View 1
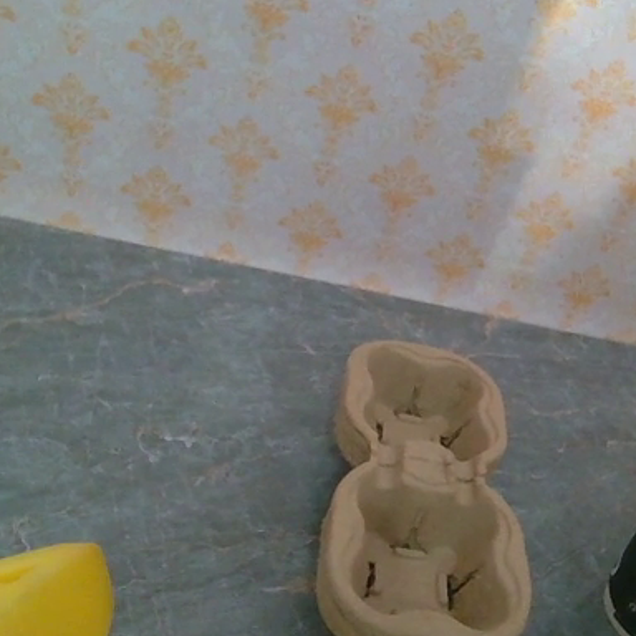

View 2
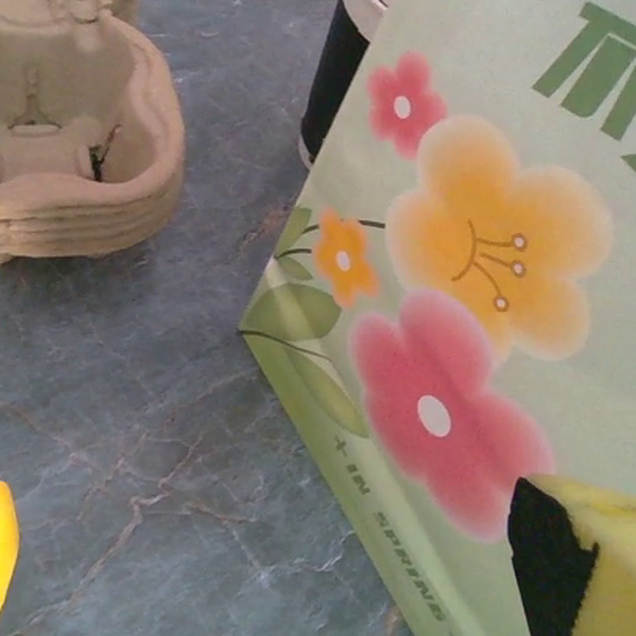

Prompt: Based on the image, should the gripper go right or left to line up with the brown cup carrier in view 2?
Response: left

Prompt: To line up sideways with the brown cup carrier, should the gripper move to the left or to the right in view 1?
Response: right

